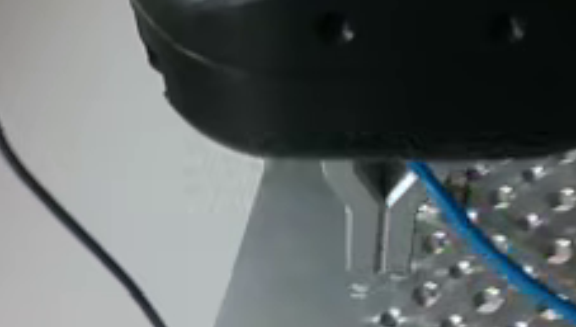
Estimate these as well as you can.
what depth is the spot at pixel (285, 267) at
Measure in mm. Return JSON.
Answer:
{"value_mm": 273}
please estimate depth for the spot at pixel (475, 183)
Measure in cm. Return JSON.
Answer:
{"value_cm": 27.0}
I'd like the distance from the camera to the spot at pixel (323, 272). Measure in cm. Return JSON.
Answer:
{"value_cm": 26.7}
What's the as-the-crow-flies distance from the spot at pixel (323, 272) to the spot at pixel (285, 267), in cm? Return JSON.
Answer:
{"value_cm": 1.5}
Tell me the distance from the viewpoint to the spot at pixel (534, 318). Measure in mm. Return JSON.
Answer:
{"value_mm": 233}
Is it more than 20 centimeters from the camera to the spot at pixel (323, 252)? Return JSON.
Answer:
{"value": true}
